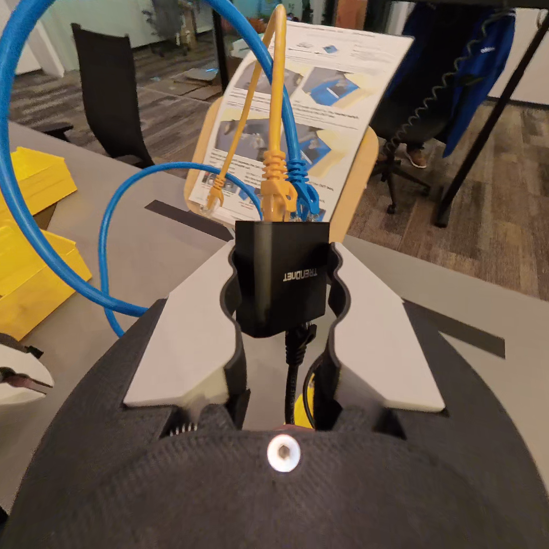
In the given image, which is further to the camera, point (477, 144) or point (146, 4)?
point (146, 4)

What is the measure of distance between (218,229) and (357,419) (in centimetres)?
73.2

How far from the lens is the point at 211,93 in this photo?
3530 mm

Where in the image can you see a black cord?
(293,364)

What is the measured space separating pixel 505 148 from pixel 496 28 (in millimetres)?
1558

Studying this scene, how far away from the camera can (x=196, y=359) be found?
7.3 cm

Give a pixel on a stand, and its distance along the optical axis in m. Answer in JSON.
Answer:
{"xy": [360, 172], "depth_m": 0.428}

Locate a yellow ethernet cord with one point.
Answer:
(276, 187)

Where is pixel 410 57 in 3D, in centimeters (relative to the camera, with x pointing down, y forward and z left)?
(-136.7, 163.8, -85.3)

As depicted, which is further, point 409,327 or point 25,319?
point 25,319

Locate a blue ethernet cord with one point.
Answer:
[300,184]

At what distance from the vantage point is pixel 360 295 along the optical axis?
0.308 feet

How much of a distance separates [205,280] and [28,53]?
6060 mm

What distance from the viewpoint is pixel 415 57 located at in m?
1.62

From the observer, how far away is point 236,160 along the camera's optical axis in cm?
50.9

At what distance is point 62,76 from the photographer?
4.02 meters

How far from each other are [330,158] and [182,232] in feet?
1.53

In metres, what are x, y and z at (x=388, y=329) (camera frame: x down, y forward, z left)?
(0.016, 0.081, -0.034)

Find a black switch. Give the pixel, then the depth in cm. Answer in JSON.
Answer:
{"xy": [281, 281], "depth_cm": 11.9}

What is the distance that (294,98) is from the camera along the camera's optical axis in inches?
18.44

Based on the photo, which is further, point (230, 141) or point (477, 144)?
point (477, 144)

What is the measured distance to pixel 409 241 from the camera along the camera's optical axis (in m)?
1.70
